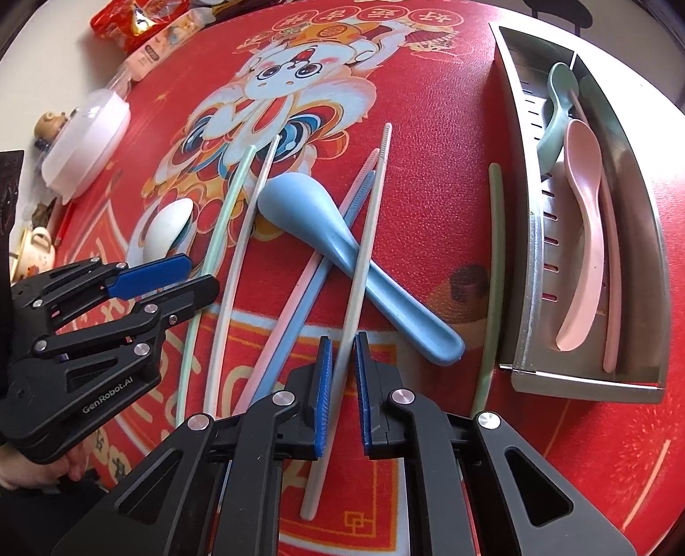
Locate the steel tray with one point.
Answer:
(522, 270)

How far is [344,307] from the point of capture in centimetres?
13.6

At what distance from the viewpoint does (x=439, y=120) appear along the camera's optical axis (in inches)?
6.20

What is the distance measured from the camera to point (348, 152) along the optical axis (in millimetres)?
165

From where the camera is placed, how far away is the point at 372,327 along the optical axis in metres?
0.13

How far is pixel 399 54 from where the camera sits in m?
0.19

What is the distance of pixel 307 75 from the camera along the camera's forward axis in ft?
0.68

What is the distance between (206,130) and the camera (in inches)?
8.62

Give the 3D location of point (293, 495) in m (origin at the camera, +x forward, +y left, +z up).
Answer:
(0.112, 0.027, -0.118)

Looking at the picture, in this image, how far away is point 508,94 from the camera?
0.399 feet

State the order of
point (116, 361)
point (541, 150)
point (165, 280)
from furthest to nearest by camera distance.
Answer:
point (165, 280)
point (541, 150)
point (116, 361)

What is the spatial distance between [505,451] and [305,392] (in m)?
0.06

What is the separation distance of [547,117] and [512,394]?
7.82 inches

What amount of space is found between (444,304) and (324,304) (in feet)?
0.20

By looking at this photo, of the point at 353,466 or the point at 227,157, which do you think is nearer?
the point at 353,466

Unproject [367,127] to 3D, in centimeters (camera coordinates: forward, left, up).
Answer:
(16.8, -1.7, 10.4)

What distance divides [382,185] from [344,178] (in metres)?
0.03

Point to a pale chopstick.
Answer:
(365,262)

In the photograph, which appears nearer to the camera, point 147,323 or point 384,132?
point 147,323
